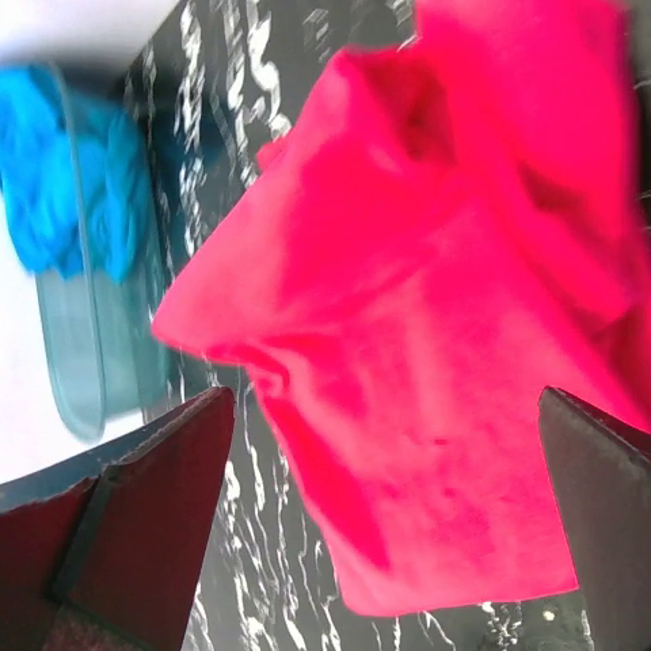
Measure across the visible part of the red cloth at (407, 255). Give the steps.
Actual size ≈ 22.1 cm
Endpoints: (358, 52), (491, 600)
Size in pixels = sqrt((491 - 358)^2 + (600 - 52)^2) = 564 px
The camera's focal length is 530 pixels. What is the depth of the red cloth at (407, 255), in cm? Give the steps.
Depth = focal length * actual size / size in pixels = 530 * 22.1 / 564 = 20.8 cm
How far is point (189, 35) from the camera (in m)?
0.43
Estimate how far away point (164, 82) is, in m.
0.47
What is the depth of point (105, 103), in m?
0.50
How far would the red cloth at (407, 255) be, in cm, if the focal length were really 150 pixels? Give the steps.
Depth = focal length * actual size / size in pixels = 150 * 22.1 / 564 = 5.9 cm
